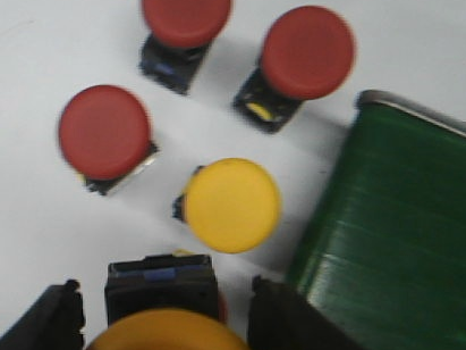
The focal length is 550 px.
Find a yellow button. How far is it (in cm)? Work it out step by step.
Position in the image: (233, 202)
Edge pixels: (198, 238), (266, 170)
Size in pixels = √((266 − 198)² + (238 − 170)²) = 96 px
Actual size ≈ 3.8 cm
Depth = focal length × actual size / size in pixels = 550 × 3.8 / 96 = 21.8 cm
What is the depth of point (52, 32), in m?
0.306
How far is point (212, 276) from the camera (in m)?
0.136
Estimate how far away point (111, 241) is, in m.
0.298
